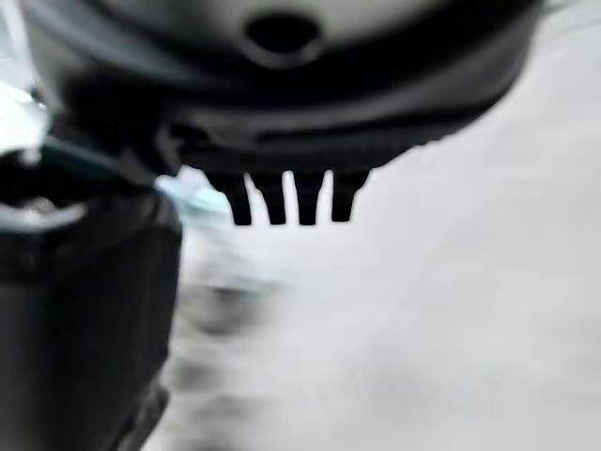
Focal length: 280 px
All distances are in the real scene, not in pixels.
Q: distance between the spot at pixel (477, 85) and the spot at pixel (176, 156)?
0.064 meters.
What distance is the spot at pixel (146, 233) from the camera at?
0.063 meters.
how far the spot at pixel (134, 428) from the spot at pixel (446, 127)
0.113 meters.
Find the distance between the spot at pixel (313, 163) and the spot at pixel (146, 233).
0.043 meters.
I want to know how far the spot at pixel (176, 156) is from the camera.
0.064 meters.
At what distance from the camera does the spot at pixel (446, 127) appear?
0.063 meters.
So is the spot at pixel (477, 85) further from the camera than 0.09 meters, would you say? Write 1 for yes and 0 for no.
0
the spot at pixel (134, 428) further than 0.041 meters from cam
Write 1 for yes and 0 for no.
1
